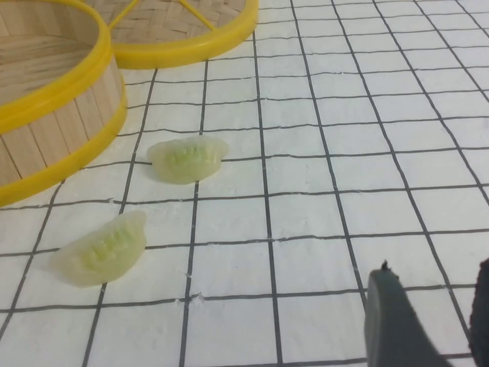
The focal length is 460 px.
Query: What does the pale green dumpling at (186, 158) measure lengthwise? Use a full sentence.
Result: The length of the pale green dumpling at (186, 158) is about 5.2 cm.
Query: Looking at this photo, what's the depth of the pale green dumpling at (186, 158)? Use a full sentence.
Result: In this image, the depth of the pale green dumpling at (186, 158) is roughly 30.7 cm.
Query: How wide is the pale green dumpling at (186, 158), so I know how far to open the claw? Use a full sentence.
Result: The width of the pale green dumpling at (186, 158) is 3.1 cm.
